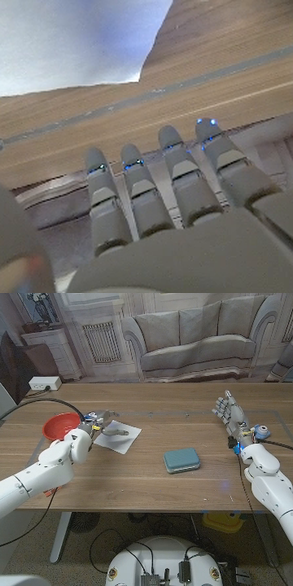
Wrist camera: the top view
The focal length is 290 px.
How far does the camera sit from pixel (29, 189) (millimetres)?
~581 mm
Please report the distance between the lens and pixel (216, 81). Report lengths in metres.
~0.304 m
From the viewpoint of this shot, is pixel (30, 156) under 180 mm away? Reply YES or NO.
NO
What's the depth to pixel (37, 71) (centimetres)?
~19.3 cm
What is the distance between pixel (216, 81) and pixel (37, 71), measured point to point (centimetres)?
~18.1 cm
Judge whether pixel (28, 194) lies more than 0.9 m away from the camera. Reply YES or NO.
NO
